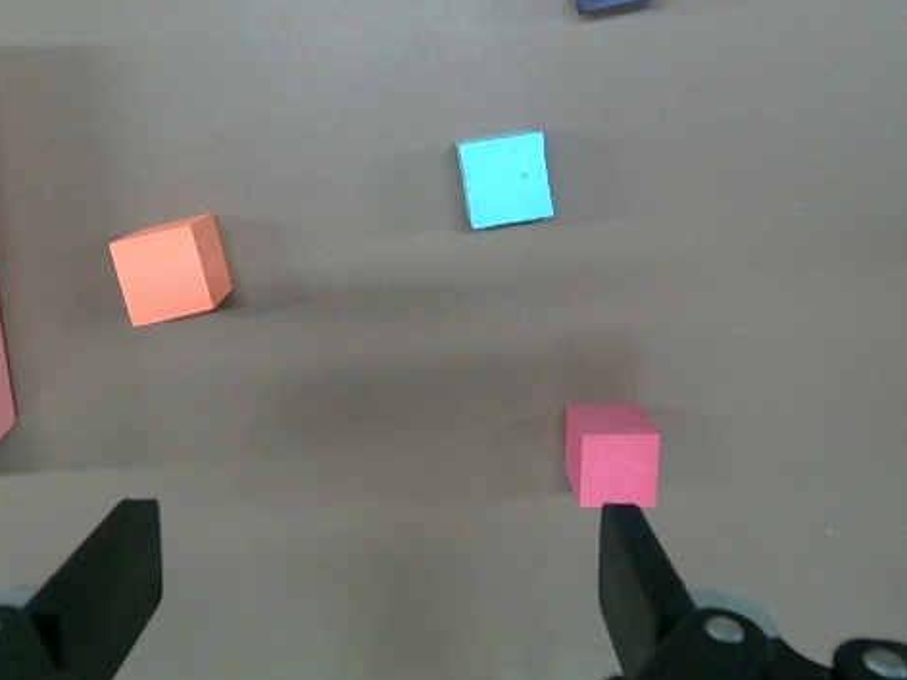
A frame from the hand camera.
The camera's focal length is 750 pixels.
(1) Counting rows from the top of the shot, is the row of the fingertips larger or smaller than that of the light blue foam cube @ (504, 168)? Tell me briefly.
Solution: The row number is larger for the fingertips.
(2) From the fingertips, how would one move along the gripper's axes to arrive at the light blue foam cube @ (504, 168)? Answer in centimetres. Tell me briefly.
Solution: Should be 6.0 cm to the right, 8.0 cm up and 35.7 cm forward.
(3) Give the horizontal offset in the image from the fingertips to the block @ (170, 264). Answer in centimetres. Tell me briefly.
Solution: My estimate is 17.3 cm to the left.
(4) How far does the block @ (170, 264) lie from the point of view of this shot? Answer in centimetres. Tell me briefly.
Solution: 52.1 cm or so.
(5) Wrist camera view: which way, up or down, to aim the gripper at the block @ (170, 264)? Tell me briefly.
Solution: Up in the wrist-cam view.
